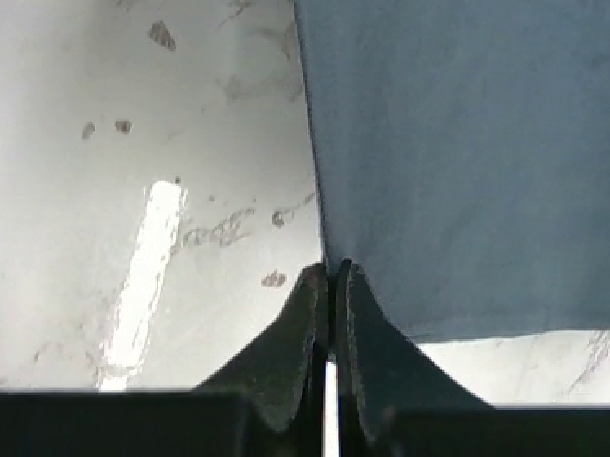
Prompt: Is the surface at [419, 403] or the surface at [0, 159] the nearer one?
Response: surface at [419, 403]

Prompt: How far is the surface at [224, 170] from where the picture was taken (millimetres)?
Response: 242

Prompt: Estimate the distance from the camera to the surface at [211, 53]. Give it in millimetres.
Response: 228

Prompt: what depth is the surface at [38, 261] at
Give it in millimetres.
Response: 220

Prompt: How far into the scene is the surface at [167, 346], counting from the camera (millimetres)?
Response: 250

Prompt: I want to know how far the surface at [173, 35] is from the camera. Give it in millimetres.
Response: 221

